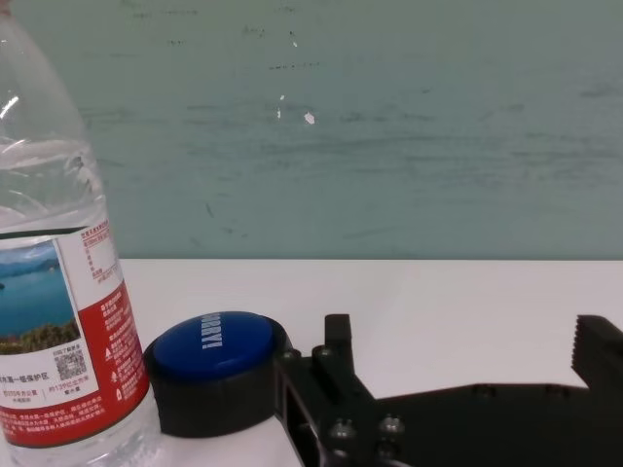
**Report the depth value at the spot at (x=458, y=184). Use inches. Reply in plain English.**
The distance from the camera to the spot at (x=458, y=184) comes out to 18.6 in.

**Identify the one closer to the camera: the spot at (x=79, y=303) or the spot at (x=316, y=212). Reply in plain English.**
In this photo, of the spot at (x=79, y=303) and the spot at (x=316, y=212), the one closer to the camera is the spot at (x=79, y=303).

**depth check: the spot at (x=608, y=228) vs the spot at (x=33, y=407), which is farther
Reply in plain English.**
In terms of distance to the camera, between the spot at (x=608, y=228) and the spot at (x=33, y=407) the larger belongs to the spot at (x=608, y=228).

